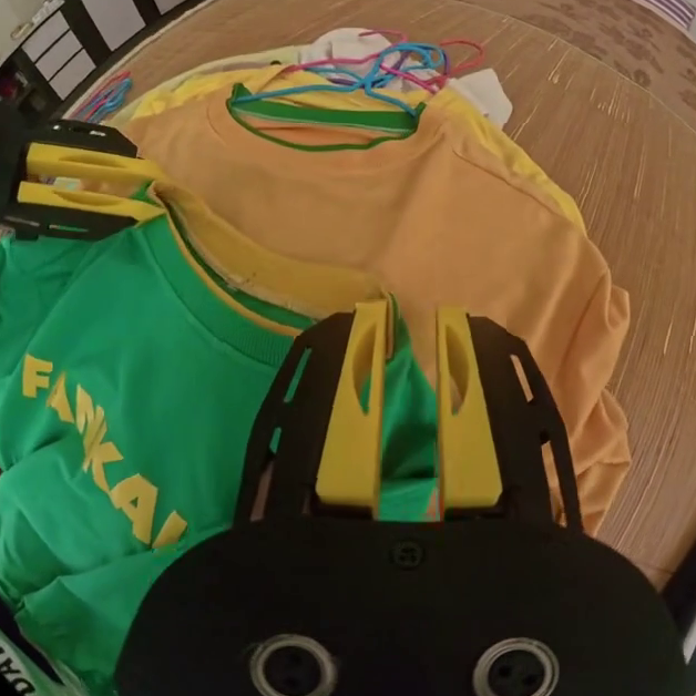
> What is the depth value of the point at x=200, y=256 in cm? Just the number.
25.4
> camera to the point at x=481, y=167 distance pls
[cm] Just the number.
22.3
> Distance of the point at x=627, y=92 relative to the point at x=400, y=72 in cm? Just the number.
48.9
